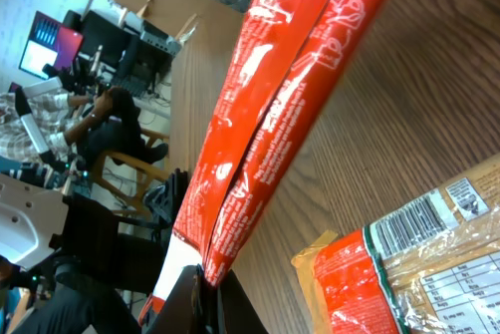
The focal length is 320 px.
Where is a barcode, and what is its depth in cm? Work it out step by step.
Location: (422, 217)
Opposite edges: (375, 242), (446, 207)
Size in the image = sqrt((446 - 375)^2 + (242 - 207)^2) = 79 px
True size: about 4.1 cm
Depth = focal length * true size / size in the image = 320 * 4.1 / 79 = 16.6 cm
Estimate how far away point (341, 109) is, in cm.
28.7
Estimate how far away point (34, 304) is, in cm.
122.4
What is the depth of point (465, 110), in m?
0.201
